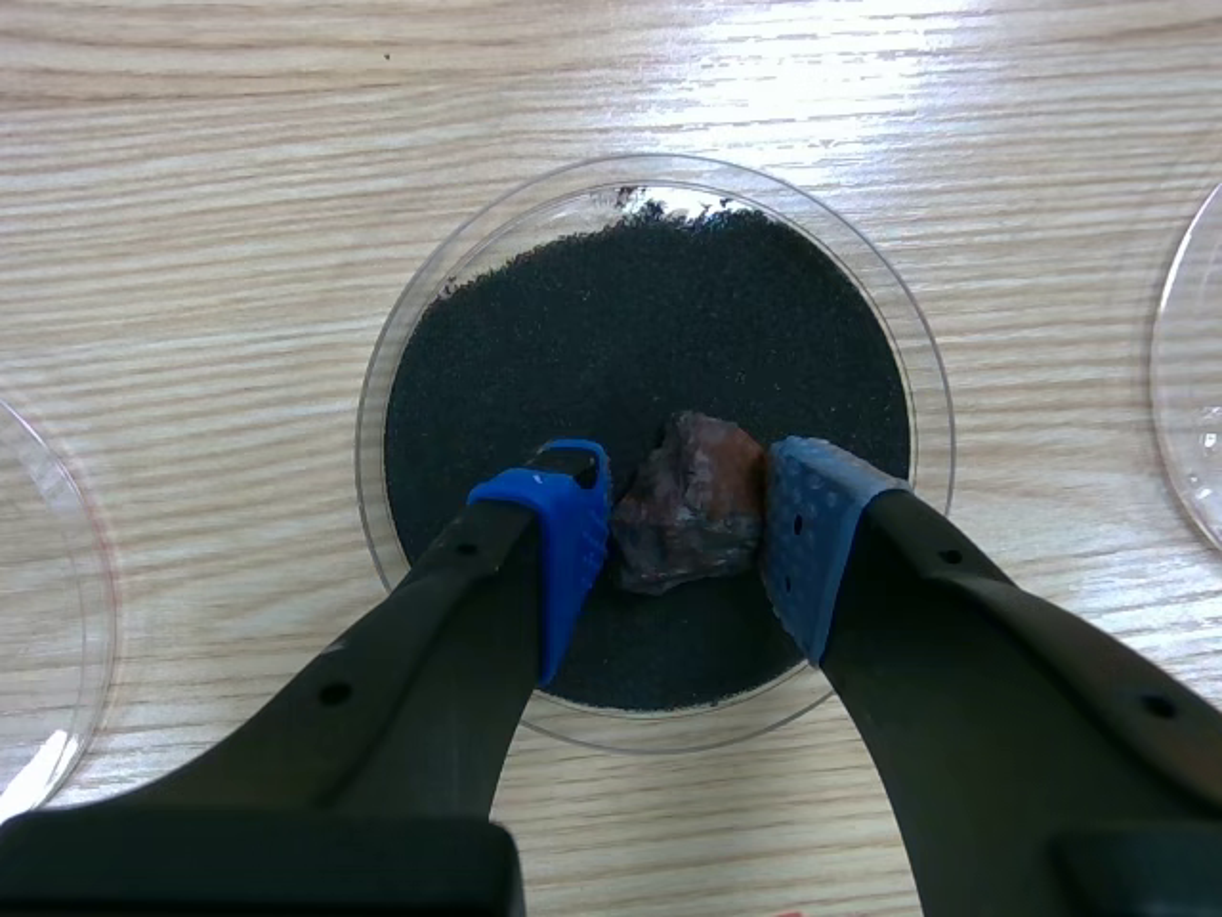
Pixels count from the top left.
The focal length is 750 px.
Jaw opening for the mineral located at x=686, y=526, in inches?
I'd say 1.1 in.

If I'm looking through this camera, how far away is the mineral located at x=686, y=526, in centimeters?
The camera is 13.5 cm from the mineral located at x=686, y=526.

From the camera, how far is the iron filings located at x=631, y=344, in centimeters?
Somewhere near 12.2 cm.

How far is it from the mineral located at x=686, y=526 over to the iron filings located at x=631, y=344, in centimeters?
Best guess: 3.5 cm.

